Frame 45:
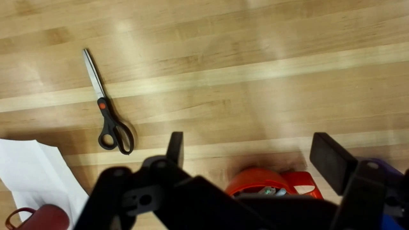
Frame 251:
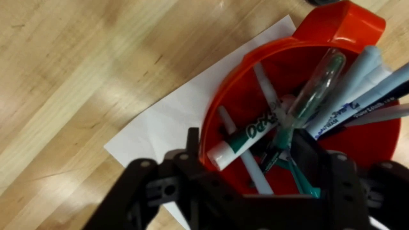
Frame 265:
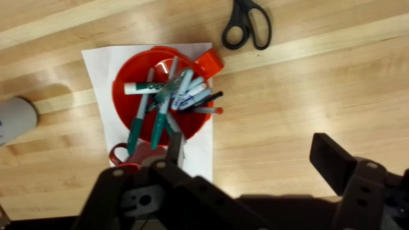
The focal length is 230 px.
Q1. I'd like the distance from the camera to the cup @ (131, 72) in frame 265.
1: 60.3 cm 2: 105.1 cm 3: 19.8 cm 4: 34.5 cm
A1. 4

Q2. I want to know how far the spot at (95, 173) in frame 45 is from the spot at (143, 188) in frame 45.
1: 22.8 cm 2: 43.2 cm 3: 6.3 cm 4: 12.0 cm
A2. 2

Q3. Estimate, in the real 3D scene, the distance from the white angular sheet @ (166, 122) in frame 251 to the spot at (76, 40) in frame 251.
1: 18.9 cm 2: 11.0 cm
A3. 2

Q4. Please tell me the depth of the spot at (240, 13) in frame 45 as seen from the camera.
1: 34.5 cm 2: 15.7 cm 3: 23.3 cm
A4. 1

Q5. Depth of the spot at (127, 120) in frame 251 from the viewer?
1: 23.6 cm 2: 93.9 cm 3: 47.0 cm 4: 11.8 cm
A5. 1

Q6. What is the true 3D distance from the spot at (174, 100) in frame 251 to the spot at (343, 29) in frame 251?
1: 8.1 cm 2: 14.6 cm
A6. 2

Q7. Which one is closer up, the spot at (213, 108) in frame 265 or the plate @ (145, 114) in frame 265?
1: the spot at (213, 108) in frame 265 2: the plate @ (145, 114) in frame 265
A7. 1

